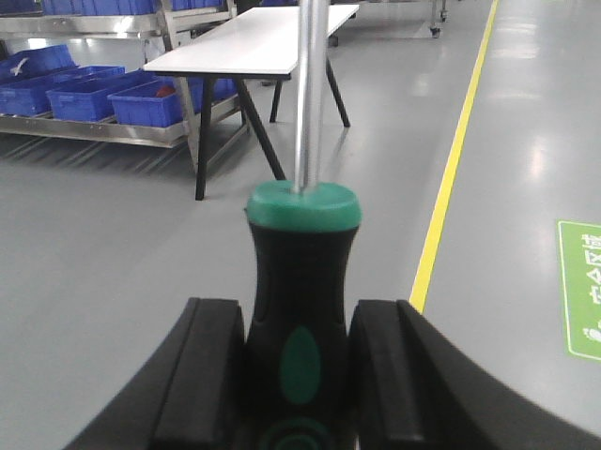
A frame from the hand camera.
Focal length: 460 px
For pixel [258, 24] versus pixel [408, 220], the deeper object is pixel [258, 24].
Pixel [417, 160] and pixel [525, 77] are 5.0 ft apart.
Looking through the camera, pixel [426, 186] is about 7.5 ft away.
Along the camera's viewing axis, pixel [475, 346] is 4.8 ft out.
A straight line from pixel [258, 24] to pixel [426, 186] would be 3.9 ft long.
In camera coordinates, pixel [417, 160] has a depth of 8.2 ft.
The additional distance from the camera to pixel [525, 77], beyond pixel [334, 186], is 10.8 ft.
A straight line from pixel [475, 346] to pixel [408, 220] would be 2.3 ft long.
